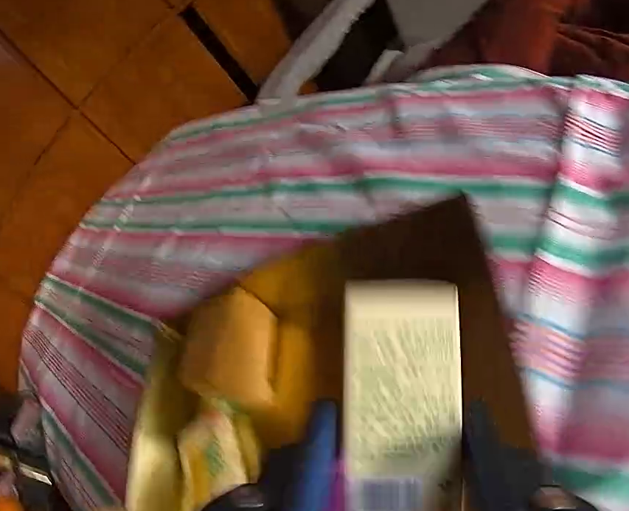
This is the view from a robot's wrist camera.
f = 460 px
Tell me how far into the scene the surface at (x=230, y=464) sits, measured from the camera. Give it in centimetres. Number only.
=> 28.7
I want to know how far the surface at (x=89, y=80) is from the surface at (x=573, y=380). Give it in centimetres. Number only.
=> 110.7
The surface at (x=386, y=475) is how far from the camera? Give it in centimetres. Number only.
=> 10.5
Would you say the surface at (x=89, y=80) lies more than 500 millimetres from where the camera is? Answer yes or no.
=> Yes.
